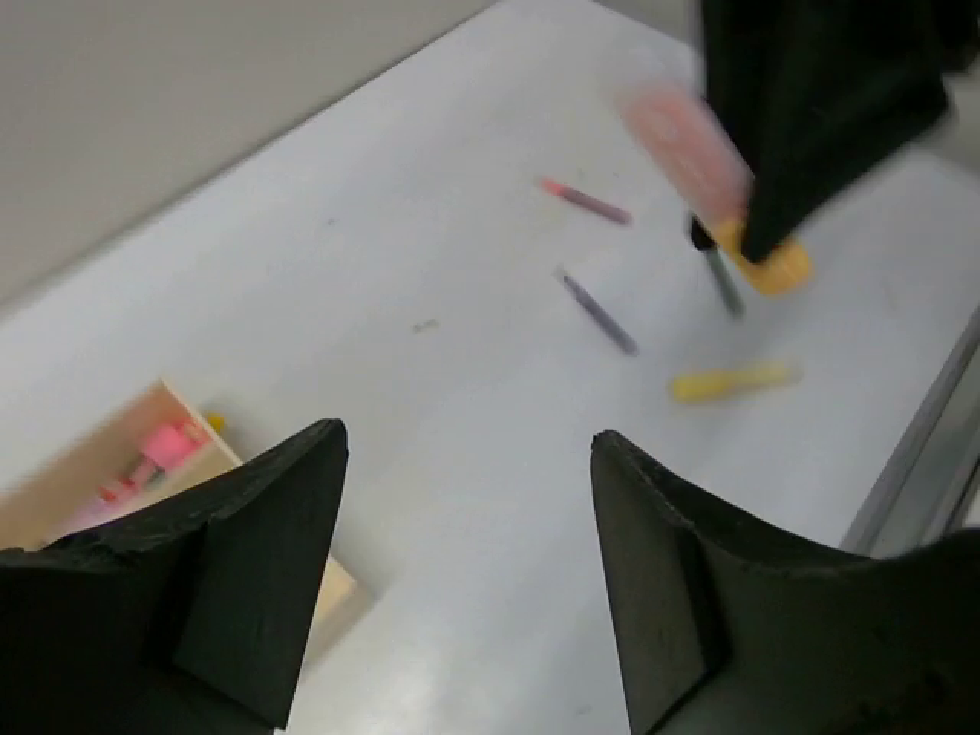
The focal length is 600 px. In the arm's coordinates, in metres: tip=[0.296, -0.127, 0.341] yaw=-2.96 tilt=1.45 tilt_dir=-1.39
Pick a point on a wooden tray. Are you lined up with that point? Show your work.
Wooden tray: pixel (84, 483)
Spot straight below the gripper: (485, 642)
Offset right in the image ≈ -0.297 m
Offset up in the image ≈ 0.098 m
Image right, in the arm's axes = (cos(yaw), sin(yaw)) = (cos(-2.96), sin(-2.96)) = (-0.984, -0.181)
Image up, in the arm's axes = (-sin(yaw), cos(yaw)) = (0.181, -0.984)
Move = offset right · image right + offset up · image up = -0.297 · (-0.984, -0.181) + 0.098 · (0.181, -0.984) = (0.310, -0.043) m
Goal = tip + move = (0.296, -0.127) + (0.310, -0.043) = (0.606, -0.170) m
Length of the move = √(0.310² + (-0.043)²) = 0.313 m
Lined up (within 0.02 m)? 0.313 ≥ 0.02, so no
